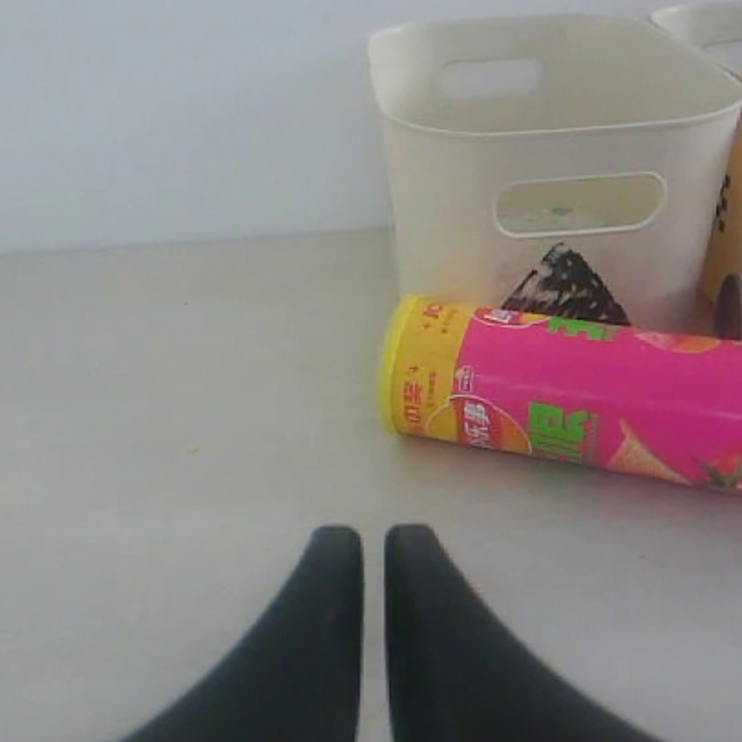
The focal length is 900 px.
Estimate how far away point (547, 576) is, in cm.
37.3
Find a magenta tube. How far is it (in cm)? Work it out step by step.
Position in the image: (636, 401)
Endpoints: (625, 472), (644, 330)
Span in pixels = √((644 - 625)² + (472 - 330)²) = 143 px
True span ≈ 6.3 cm
Depth = focal length × true span / span in pixels = 900 × 6.3 / 143 = 39.7 cm
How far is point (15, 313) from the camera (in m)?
0.604
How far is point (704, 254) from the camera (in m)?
0.483
